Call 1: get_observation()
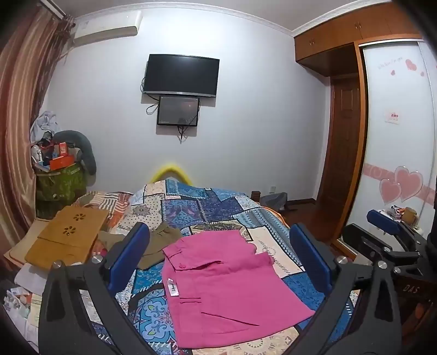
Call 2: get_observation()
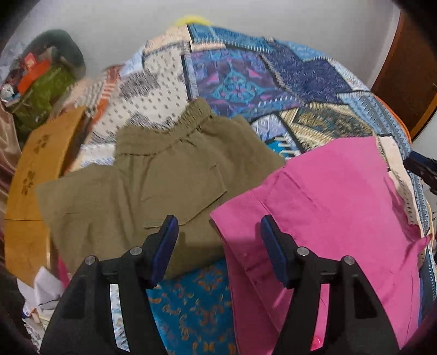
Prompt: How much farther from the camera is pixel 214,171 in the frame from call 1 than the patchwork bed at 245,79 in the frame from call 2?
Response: 151.8 cm

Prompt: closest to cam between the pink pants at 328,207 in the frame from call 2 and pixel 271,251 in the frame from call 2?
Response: pixel 271,251 in the frame from call 2

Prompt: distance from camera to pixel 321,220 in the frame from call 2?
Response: 11.4 cm

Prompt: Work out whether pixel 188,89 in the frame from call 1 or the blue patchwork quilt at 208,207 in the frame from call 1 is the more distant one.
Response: pixel 188,89 in the frame from call 1

